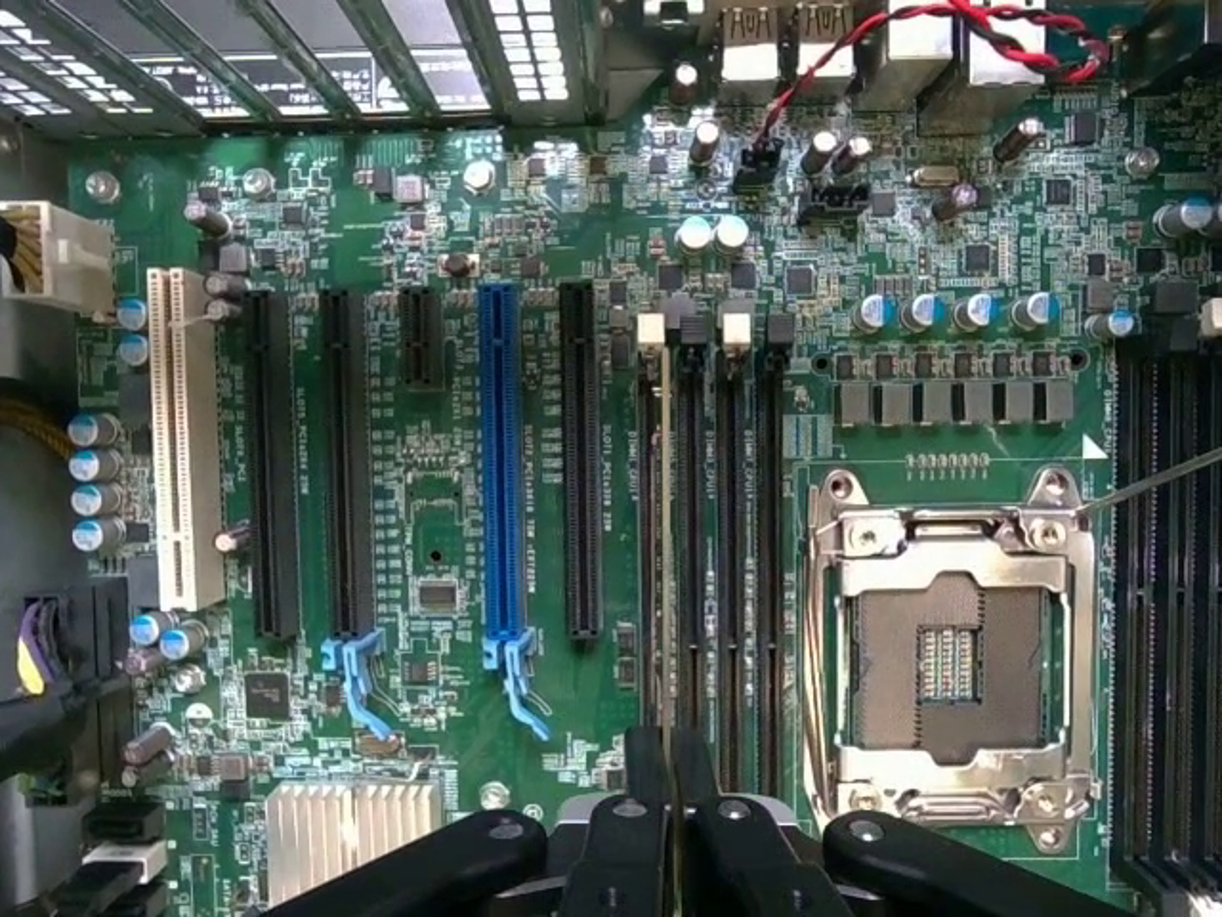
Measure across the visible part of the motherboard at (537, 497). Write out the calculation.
Physical size ≈ 26.8 cm
Edges: (75, 501), (1098, 494)
Size in pixels = √((1098 - 75)² + (501 - 494)²) = 1023 px
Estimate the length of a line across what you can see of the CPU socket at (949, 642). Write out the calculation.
Physical size ≈ 8.4 cm
Edges: (949, 509), (949, 824)
Size in pixels = 824 - 509 = 315 px
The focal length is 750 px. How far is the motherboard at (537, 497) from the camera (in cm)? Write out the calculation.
Depth = focal length · physical size / size in pixels = 750 · 26.8 / 1023 = 19.6 cm
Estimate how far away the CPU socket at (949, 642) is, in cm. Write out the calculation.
Depth = focal length · physical size / size in pixels = 750 · 8.4 / 315 = 20.0 cm
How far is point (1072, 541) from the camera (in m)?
0.195
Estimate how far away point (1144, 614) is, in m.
0.193
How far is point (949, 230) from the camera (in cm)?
19.5
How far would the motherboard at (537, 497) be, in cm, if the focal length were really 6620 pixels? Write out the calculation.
Depth = focal length · physical size / size in pixels = 6620 · 26.8 / 1023 = 173.4 cm
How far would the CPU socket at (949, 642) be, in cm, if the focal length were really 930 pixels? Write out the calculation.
Depth = focal length · physical size / size in pixels = 930 · 8.4 / 315 = 24.8 cm
